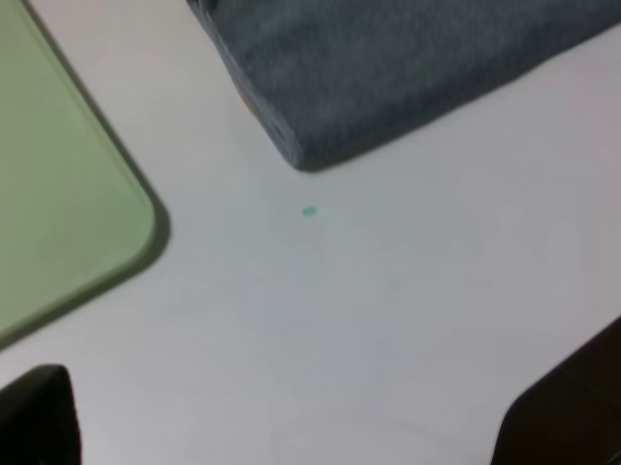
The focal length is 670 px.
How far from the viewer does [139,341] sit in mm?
383

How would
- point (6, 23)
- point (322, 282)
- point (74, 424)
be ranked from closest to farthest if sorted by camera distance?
1. point (74, 424)
2. point (322, 282)
3. point (6, 23)

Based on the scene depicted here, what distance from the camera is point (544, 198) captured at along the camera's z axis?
0.421 meters

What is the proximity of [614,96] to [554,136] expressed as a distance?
5.6cm

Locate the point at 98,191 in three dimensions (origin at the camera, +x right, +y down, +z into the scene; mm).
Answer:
(-133, -26, 425)

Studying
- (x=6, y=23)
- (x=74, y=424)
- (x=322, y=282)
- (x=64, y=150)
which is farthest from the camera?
(x=6, y=23)

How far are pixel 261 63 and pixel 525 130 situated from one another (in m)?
0.183

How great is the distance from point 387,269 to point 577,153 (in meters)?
0.151

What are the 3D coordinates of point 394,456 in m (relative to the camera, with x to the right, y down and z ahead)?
(0.044, 0.118, 0.349)

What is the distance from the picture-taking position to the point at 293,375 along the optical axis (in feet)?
1.219

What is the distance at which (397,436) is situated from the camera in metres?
0.354

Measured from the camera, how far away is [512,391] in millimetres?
364

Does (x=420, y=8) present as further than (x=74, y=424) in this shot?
Yes

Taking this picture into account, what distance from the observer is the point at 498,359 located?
14.69 inches

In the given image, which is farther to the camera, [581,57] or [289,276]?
[581,57]

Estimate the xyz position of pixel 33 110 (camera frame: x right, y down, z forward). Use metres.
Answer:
(-0.185, -0.081, 0.457)

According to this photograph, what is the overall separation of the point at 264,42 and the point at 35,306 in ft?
0.744

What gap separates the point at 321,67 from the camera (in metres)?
0.454

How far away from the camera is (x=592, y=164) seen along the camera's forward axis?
432 mm

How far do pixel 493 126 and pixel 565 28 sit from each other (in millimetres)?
95

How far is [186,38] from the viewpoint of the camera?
1.603 feet

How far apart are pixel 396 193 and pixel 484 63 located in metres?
0.112

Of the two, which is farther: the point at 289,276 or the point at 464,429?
the point at 289,276
